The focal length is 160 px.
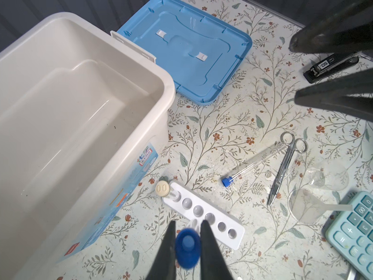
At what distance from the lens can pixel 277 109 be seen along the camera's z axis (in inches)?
14.60

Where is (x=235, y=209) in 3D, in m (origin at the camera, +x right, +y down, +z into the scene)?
(0.095, 0.127, 0.306)

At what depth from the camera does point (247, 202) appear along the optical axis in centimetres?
31.0

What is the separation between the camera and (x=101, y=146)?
34.9cm

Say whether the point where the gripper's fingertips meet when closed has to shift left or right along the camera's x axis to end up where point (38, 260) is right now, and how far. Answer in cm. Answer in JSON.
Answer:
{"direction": "left", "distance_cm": 13.1}

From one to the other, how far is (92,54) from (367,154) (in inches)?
22.82

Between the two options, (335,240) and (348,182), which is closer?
(335,240)

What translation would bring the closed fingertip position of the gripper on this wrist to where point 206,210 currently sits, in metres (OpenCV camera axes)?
(0.033, 0.059, 0.168)

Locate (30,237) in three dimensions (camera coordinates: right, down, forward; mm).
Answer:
(-272, 157, 275)

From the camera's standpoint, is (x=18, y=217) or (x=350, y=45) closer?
(x=350, y=45)

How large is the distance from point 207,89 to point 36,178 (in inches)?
16.26

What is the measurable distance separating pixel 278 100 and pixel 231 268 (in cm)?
35.0

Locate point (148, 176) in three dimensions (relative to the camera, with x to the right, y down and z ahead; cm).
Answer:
(-8.0, 7.1, 33.1)

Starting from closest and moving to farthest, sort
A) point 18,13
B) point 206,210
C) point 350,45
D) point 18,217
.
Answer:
1. point 350,45
2. point 206,210
3. point 18,217
4. point 18,13

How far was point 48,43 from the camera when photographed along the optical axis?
244mm

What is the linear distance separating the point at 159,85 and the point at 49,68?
0.202 m

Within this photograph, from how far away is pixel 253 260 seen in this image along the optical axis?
28.0 centimetres

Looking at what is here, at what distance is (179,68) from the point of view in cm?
40.8

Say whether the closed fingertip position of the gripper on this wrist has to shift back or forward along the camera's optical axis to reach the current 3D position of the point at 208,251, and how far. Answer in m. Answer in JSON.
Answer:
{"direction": "back", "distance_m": 0.025}

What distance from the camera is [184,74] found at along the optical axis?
15.85 inches

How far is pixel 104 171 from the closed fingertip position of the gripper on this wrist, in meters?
0.110

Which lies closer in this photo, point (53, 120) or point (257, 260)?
point (257, 260)

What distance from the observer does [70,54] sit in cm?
27.3

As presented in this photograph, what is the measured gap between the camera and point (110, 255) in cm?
28.8

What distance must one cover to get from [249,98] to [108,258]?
0.430 metres

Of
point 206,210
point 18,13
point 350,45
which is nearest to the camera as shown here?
point 350,45

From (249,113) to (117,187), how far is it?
31.1 centimetres
